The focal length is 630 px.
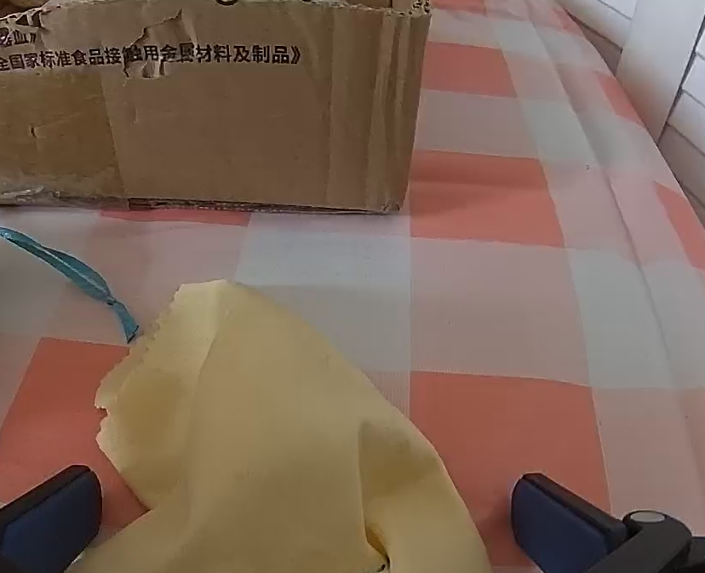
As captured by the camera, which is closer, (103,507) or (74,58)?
(103,507)

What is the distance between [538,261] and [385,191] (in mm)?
58

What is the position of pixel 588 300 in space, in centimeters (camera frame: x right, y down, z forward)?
(7.9, 0.4, 20.2)

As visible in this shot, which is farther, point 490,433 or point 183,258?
point 183,258

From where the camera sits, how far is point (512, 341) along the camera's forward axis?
18.6 centimetres

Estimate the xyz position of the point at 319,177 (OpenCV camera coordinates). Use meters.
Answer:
(-0.011, -0.036, 0.208)

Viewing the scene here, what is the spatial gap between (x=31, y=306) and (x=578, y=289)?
0.592 ft

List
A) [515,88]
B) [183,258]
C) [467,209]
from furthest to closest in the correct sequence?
[515,88], [467,209], [183,258]

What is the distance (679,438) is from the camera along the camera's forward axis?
16.6 cm

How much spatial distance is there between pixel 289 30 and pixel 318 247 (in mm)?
73

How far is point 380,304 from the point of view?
0.194 m

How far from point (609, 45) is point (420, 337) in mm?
341

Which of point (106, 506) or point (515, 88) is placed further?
point (515, 88)

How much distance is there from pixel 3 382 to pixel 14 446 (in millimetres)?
23

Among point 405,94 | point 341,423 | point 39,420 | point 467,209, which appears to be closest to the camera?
point 341,423

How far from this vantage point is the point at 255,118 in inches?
7.53

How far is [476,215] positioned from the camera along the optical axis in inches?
8.92

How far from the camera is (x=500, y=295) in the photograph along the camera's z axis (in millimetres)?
200

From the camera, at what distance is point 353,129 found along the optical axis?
0.193 m

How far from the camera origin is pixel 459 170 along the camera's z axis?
0.808 feet

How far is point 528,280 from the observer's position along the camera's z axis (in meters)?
0.205

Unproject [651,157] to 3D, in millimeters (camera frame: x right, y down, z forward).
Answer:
(143, -63, 275)

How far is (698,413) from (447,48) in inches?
9.36
